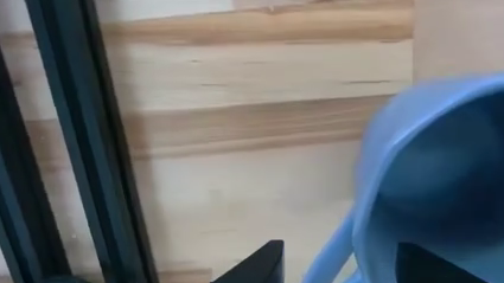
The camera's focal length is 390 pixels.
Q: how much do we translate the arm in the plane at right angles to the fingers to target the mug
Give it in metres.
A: 0.072 to the right; 0.012 up
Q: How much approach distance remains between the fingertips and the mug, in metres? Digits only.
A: 0.084
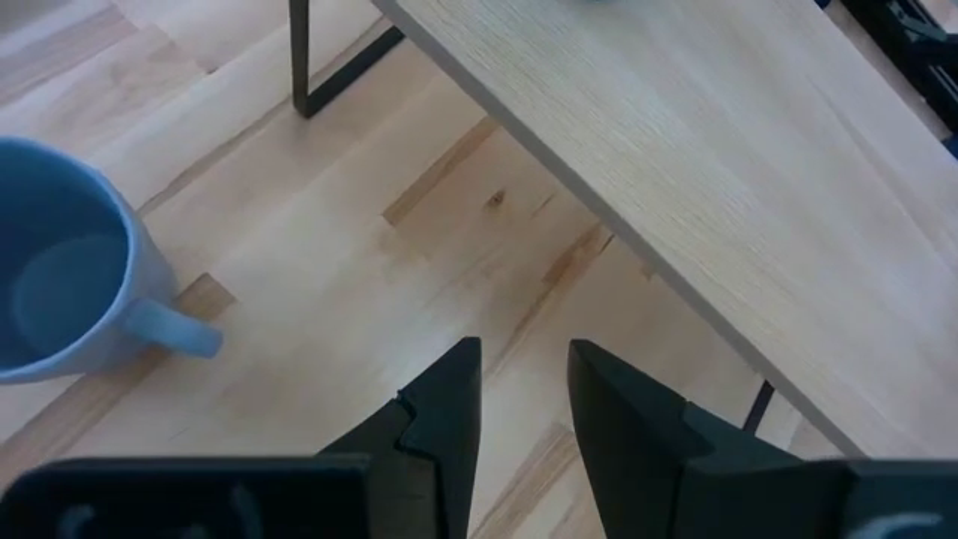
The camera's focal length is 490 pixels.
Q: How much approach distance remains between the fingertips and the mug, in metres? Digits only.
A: 0.142
